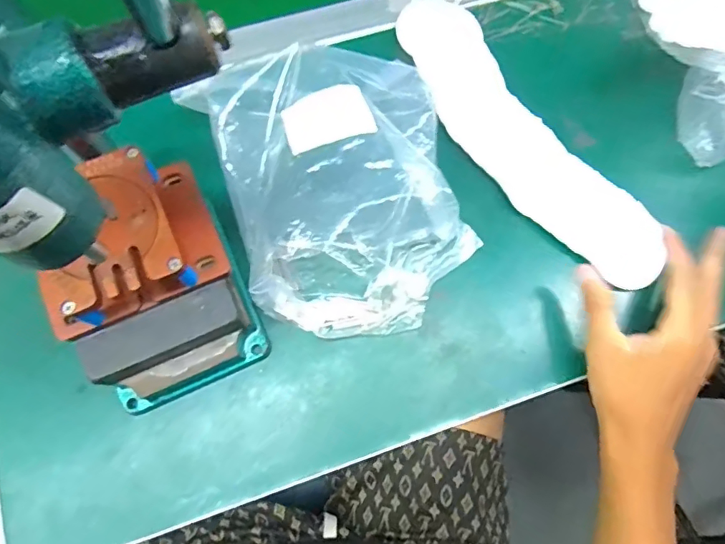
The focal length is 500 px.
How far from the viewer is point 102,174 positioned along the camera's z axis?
0.30 m

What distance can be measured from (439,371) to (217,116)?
248 millimetres

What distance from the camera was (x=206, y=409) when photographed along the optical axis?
1.192 ft

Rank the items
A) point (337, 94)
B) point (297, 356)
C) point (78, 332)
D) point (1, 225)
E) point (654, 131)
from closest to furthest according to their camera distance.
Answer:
point (1, 225) → point (78, 332) → point (337, 94) → point (297, 356) → point (654, 131)

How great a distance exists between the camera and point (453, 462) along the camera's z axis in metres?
0.49

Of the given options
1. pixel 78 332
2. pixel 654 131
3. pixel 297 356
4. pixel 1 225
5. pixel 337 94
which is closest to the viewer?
pixel 1 225

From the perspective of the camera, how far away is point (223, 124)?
35.9 centimetres

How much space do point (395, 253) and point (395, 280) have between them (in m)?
0.03

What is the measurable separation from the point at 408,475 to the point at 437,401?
0.562ft

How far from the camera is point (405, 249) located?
0.40m

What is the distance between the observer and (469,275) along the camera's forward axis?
1.288 feet

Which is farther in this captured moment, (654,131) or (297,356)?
(654,131)

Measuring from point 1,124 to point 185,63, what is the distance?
66mm

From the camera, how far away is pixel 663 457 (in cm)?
33.4

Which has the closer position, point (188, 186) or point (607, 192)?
point (188, 186)

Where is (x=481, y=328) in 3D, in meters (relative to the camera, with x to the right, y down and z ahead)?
(0.092, 0.044, 0.388)

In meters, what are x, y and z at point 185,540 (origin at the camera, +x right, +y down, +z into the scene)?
(-0.170, 0.257, 0.480)

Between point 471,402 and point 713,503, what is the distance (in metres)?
1.01

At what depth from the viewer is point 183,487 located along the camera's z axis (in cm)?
34.9

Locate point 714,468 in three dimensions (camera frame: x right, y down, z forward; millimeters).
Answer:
(738, 412, 1049)

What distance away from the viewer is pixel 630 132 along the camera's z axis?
44.8cm

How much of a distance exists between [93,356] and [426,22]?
373 millimetres

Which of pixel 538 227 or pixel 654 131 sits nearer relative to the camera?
pixel 538 227
